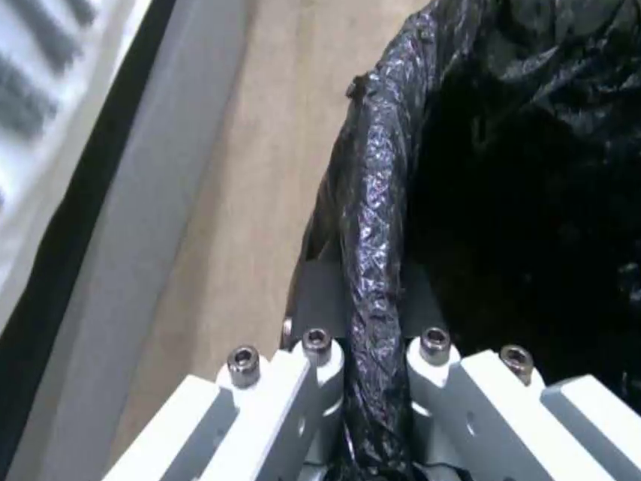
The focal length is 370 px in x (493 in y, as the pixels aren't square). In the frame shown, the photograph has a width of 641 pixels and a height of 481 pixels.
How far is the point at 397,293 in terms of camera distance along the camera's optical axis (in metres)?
0.10

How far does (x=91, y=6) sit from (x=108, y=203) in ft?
0.61

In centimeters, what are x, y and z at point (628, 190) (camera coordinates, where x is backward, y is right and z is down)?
(-18.8, 16.0, -1.9)

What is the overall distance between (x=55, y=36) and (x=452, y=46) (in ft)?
0.98

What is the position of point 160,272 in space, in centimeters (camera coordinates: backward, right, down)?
(-58.1, -25.2, 3.8)

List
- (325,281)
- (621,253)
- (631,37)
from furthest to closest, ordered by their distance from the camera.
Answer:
(621,253) > (631,37) > (325,281)

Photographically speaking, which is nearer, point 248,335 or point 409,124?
point 409,124

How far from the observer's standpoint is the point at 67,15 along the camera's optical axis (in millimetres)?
298

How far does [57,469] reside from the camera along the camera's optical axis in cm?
40.3

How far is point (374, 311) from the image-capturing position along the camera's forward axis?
0.10m

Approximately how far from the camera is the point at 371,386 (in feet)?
0.29

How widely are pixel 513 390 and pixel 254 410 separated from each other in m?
0.05

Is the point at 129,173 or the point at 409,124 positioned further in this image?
the point at 129,173

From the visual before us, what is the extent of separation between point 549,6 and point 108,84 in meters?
0.40

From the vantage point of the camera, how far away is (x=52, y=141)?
28.7 centimetres

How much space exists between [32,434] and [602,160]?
1.656 ft

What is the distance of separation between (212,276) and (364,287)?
535mm

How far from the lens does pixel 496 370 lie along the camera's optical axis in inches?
3.04

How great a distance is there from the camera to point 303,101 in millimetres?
746

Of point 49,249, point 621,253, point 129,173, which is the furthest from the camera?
point 129,173

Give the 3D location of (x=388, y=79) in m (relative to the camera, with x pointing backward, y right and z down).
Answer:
(-0.125, 0.023, -0.041)

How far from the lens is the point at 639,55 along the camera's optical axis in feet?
0.52

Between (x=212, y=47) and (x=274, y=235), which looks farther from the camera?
(x=212, y=47)
